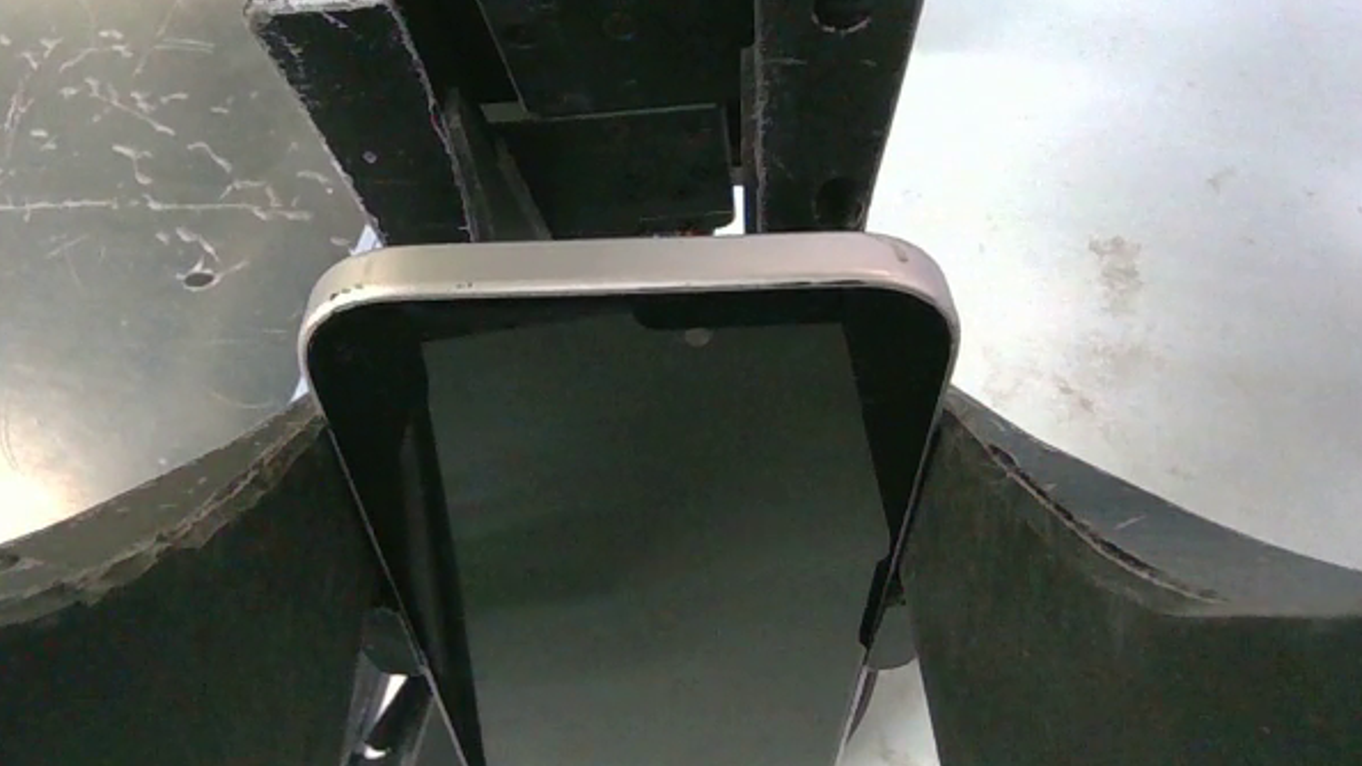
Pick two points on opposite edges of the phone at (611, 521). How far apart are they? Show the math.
Physical span ~ 6.7 cm
Edges: (371, 529), (909, 513)
Span in the image = sqrt((909 - 371)**2 + (529 - 513)**2) = 538 px
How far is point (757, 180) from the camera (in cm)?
14.5
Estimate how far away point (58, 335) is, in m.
0.395
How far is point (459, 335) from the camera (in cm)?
10.2
